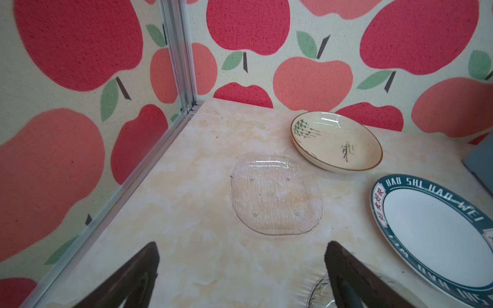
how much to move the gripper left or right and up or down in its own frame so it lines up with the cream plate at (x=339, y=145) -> In the end effector's frame, pointing the fingers straight at the cream plate at (x=339, y=145) calls for a shift of 21.7 centimeters to the right and 7.2 centimeters down.
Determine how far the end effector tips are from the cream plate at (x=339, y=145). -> Straight-line range from the fingertips to the cream plate at (x=339, y=145): 36.0 centimeters.
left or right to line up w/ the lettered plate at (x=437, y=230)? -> Aligning the TCP with the lettered plate at (x=437, y=230) requires a shift to the right.
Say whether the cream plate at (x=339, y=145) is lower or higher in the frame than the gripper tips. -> The cream plate at (x=339, y=145) is higher in the frame.
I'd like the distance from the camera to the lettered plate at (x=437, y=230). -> The lettered plate at (x=437, y=230) lies at roughly 26.1 centimeters from the camera.
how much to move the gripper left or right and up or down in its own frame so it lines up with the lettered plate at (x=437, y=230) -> To center the lettered plate at (x=437, y=230) on the tool axis, the gripper moves 29.7 centimeters to the right and 13.0 centimeters down.
